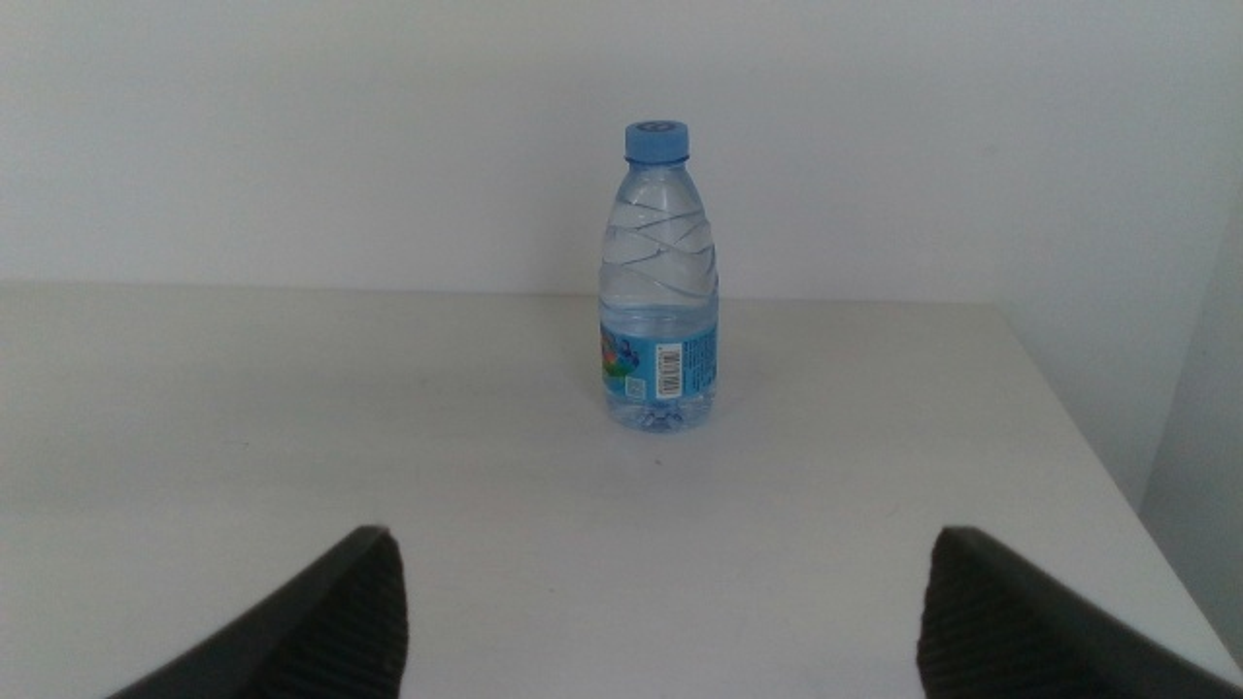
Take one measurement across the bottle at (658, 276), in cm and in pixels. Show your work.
Physical span ≈ 6.1 cm
Endpoints: (601, 276), (715, 276)
Span in pixels = 715 - 601 = 114 px
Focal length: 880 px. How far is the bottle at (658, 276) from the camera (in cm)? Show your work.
Depth = focal length * physical span / span in pixels = 880 * 6.1 / 114 = 47.1 cm
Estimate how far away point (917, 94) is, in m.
0.582
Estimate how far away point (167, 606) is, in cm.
37.8
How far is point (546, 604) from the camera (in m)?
0.379
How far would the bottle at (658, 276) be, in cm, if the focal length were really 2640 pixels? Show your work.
Depth = focal length * physical span / span in pixels = 2640 * 6.1 / 114 = 141.3 cm
